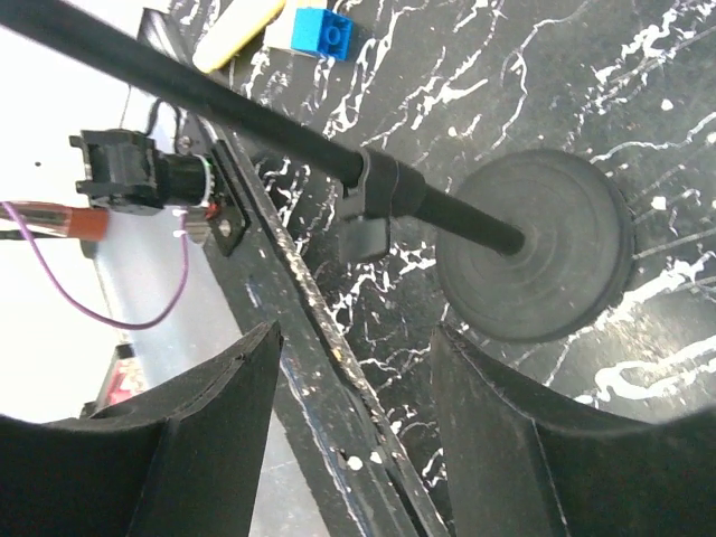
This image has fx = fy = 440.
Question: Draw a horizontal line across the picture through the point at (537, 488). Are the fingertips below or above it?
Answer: above

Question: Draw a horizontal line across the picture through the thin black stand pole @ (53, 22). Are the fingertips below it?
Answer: yes

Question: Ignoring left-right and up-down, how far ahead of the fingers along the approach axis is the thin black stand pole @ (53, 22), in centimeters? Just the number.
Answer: 2.7

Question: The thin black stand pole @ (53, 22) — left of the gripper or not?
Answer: yes

